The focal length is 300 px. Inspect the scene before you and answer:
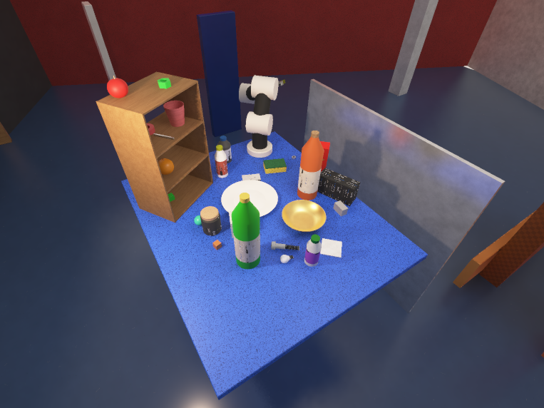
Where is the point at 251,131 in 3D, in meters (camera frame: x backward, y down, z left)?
(-1.473, -0.357, 0.102)

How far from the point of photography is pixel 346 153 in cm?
165.3

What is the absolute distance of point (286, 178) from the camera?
4.681 ft

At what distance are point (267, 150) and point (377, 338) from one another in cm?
115.9

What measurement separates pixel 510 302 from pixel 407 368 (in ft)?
2.674

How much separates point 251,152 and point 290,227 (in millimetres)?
553

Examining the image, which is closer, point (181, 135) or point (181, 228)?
point (181, 135)

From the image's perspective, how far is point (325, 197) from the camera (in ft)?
4.375

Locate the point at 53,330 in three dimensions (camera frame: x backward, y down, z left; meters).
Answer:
(-1.587, 0.683, 1.181)

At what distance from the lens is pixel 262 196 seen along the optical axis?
1.326m

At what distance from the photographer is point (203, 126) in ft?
3.896

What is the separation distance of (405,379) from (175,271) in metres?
1.242

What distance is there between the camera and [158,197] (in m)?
1.139

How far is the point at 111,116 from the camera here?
0.949 meters

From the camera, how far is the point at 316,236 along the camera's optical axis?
1001 millimetres

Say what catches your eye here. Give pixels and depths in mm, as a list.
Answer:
- tile (331, 247): 1127 mm
- bottle (246, 232): 917 mm
- block (340, 208): 1235 mm
- plate (257, 195): 1329 mm

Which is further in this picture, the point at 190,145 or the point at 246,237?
the point at 190,145

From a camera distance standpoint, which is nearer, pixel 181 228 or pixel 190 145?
pixel 181 228
